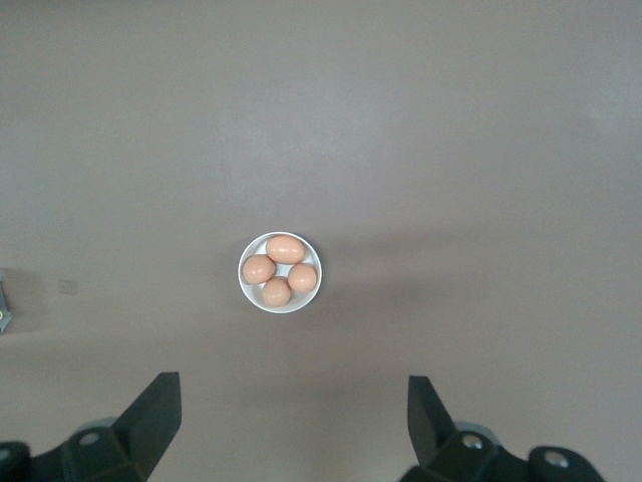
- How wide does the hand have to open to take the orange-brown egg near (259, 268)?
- 0.044 m
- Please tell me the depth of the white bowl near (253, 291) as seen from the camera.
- 0.568 m
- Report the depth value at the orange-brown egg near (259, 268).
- 0.552 m
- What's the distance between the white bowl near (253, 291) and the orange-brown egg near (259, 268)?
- 0.040 m
